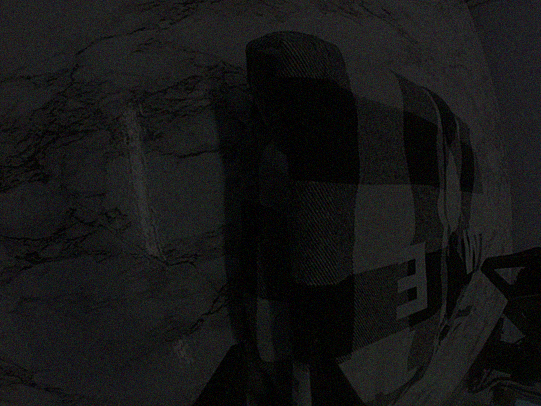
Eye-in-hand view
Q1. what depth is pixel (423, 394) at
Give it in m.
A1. I'd say 0.259 meters.

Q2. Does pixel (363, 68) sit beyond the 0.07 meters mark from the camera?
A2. yes

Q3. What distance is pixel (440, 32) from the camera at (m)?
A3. 0.300 meters, roughly.

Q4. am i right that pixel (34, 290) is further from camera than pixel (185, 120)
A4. no

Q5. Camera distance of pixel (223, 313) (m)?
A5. Depth: 0.134 meters.

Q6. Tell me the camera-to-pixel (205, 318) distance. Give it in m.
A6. 0.129 meters or so.

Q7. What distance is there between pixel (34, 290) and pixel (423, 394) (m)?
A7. Best guess: 0.376 meters.

